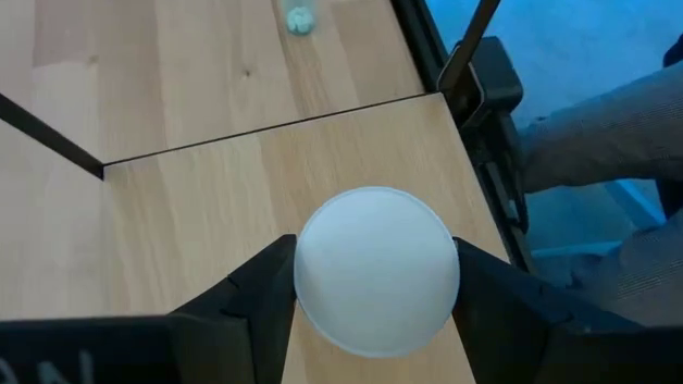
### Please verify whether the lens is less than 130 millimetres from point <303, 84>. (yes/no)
no

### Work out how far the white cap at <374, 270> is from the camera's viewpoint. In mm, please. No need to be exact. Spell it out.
ninety-four millimetres

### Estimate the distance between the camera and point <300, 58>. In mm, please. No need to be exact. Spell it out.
two hundred seventy-five millimetres

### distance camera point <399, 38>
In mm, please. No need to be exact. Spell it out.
two hundred eighty-three millimetres

